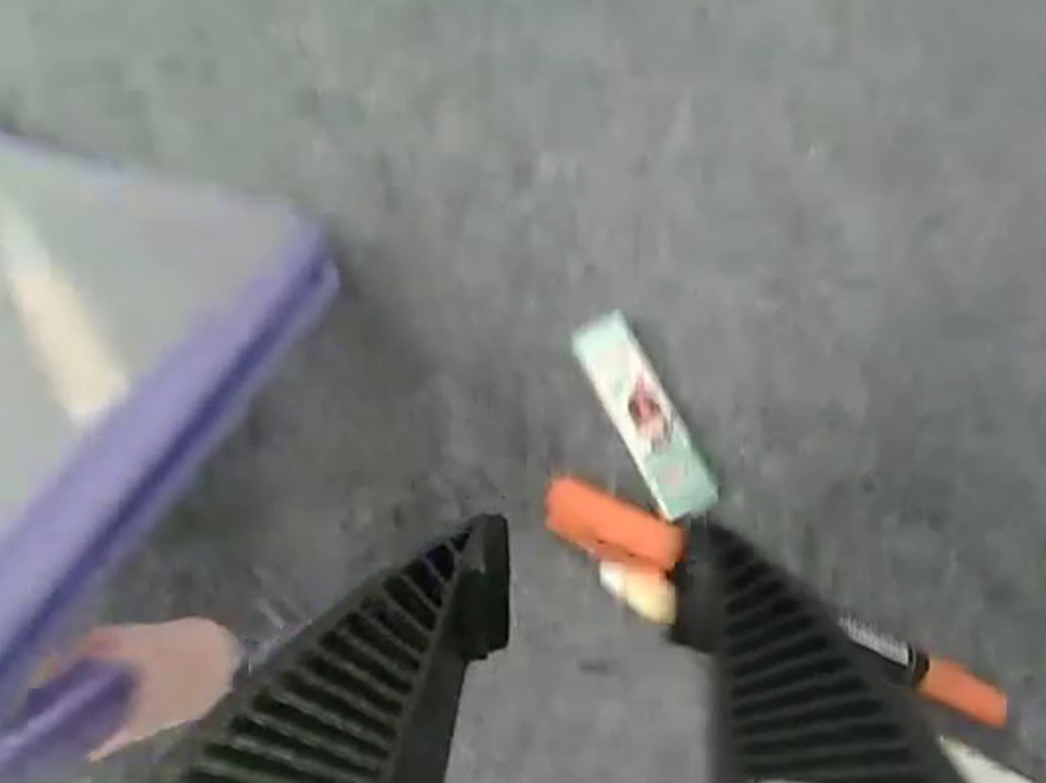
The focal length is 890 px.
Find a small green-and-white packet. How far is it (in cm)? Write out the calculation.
Position in the image: (644, 417)
Edge pixels: (618, 433), (671, 403)
Span in pixels = √((671 - 618)² + (433 - 403)²) = 61 px
Real span ≈ 1.7 cm
Distance from the camera = focal length · real span / span in pixels = 890 · 1.7 / 61 = 24.8 cm
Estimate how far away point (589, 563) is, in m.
0.253
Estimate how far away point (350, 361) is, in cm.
25.8
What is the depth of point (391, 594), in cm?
10.4
